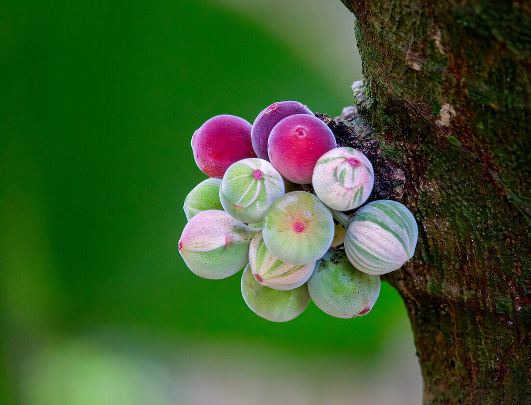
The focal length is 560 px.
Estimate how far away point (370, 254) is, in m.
0.212
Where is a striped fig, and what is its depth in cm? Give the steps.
Pixel: (298, 228)
Edge pixels: (296, 191), (300, 264)
Span in the image = √((300 - 296)² + (264 - 191)²) = 73 px
True span ≈ 2.7 cm
Depth = focal length · true span / span in the image = 560 · 2.7 / 73 = 20.7 cm
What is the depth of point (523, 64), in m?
0.183
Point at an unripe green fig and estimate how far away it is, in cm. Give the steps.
Pixel: (381, 237)
Edge pixels: (356, 267), (405, 207)
Span in the image = √((405 - 356)² + (267 - 207)²) = 77 px
True span ≈ 3.0 cm
Depth = focal length · true span / span in the image = 560 · 3.0 / 77 = 21.8 cm
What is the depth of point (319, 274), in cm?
22.7
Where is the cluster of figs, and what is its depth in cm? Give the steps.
Pixel: (291, 216)
Edge pixels: (191, 142), (378, 282)
Span in the image = √((378 - 191)² + (282 - 142)²) = 234 px
True span ≈ 9.2 cm
Depth = focal length · true span / span in the image = 560 · 9.2 / 234 = 22.0 cm
